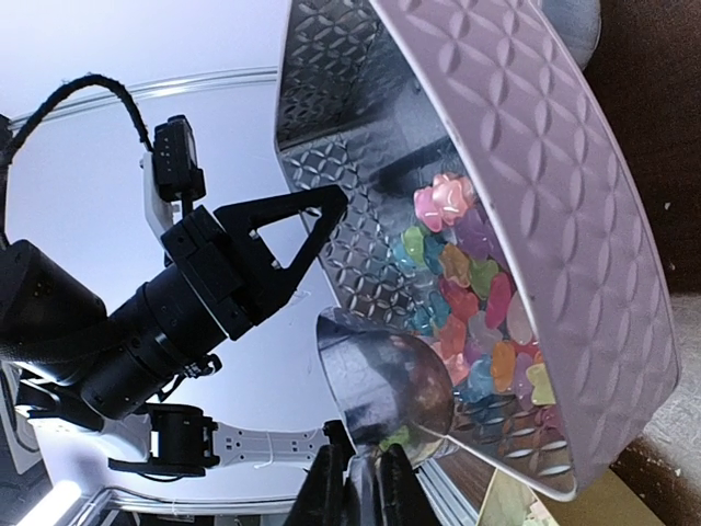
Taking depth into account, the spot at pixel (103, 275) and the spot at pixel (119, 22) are 54.3 cm apart.
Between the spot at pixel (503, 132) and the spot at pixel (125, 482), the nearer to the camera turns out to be the spot at pixel (503, 132).
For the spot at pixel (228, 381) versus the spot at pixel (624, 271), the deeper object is the spot at pixel (228, 381).
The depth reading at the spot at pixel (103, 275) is 71.5 cm.
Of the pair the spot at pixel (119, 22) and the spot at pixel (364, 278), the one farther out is the spot at pixel (119, 22).
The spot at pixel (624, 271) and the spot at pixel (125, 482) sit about 106.6 cm from each other.
